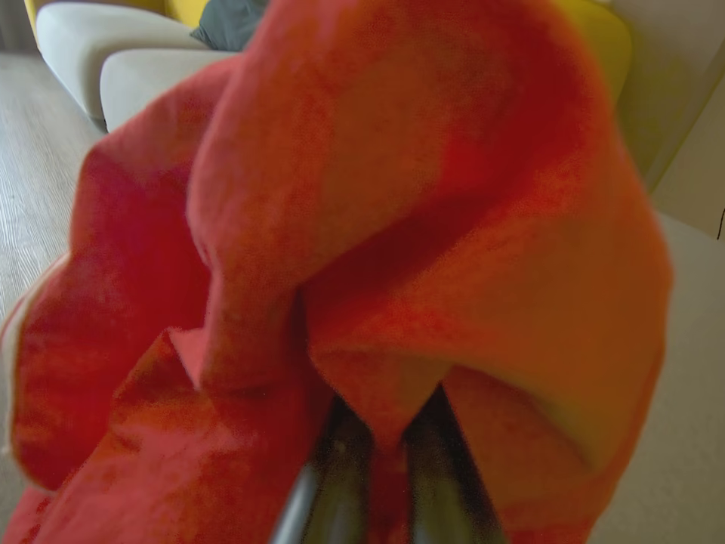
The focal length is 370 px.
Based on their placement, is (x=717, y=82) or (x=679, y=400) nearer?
(x=679, y=400)

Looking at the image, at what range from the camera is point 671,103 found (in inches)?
31.27

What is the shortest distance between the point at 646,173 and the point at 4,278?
147.9 centimetres

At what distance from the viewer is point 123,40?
4.272 ft

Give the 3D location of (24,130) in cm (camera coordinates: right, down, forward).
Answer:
(-126.9, -53.3, 144.2)

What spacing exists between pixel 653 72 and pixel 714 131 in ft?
0.663

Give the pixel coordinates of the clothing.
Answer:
(373,211)

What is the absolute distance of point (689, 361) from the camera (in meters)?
0.307

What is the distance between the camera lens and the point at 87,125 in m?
1.548

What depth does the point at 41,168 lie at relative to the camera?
122.6cm

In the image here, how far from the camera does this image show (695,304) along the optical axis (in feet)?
1.262

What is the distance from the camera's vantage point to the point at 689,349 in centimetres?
31.9

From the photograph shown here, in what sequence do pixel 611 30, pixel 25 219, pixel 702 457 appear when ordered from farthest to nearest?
1. pixel 25 219
2. pixel 611 30
3. pixel 702 457

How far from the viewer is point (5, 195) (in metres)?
1.075

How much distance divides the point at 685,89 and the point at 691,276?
60.6cm

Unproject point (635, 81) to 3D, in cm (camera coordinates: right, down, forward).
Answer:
(64.0, -44.7, 82.6)

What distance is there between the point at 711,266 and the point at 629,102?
0.569m

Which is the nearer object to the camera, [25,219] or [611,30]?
[611,30]
